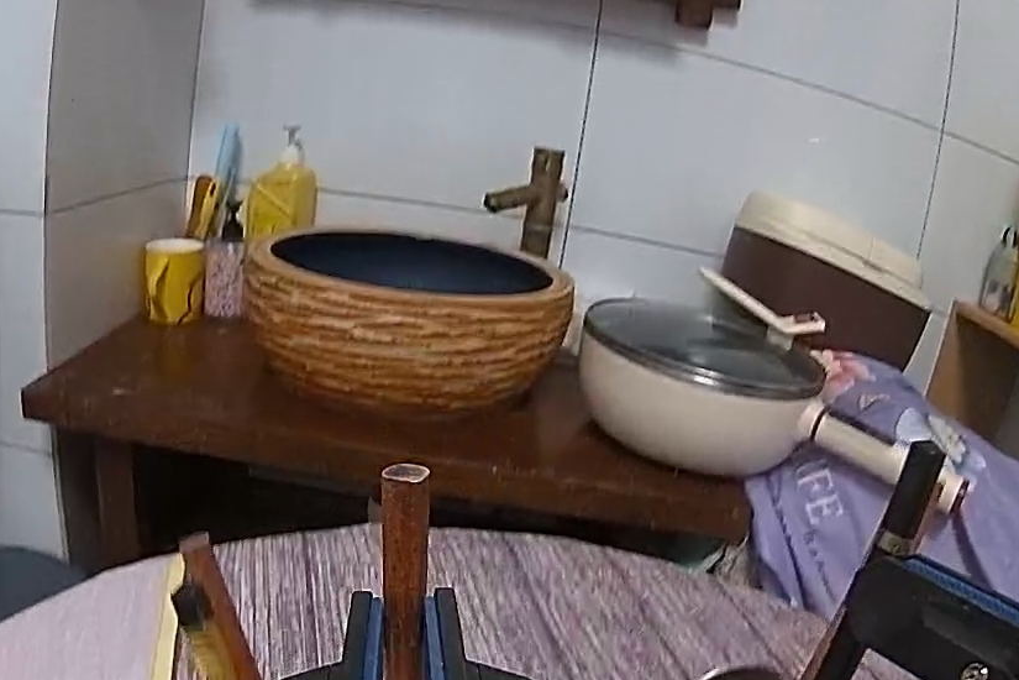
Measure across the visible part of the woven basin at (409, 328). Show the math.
Actual size ≈ 35.6 cm
Edge pixels: (242, 303), (563, 344)
Size in pixels = √((563 - 242)² + (344 - 303)²) = 324 px
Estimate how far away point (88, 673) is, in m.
0.40
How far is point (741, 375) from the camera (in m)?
0.70
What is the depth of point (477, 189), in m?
1.08
